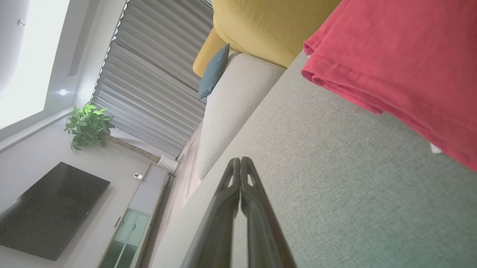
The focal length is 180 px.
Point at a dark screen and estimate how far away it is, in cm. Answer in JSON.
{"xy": [48, 208], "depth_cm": 203.6}
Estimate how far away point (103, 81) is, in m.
3.500
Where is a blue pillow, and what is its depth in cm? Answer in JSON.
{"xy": [214, 70], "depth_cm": 166.3}
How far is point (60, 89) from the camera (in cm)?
305.0
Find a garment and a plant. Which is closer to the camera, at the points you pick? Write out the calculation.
Garment: pixel (402, 63), depth ≈ 11.0 cm
Plant: pixel (88, 124), depth ≈ 297.2 cm
Depths: 11.0 < 297.2
Closer: garment
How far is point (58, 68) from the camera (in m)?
2.752
